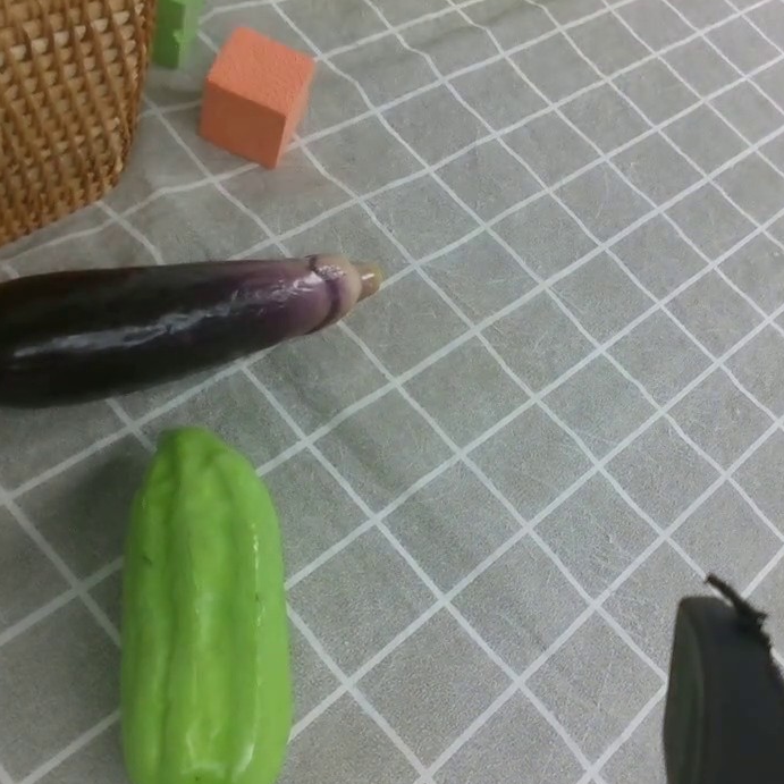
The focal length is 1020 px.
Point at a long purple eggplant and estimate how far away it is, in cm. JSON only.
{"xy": [81, 335], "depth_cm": 32.8}
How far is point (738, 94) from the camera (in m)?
0.599
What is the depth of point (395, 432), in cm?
40.3
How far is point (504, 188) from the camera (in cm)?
49.4
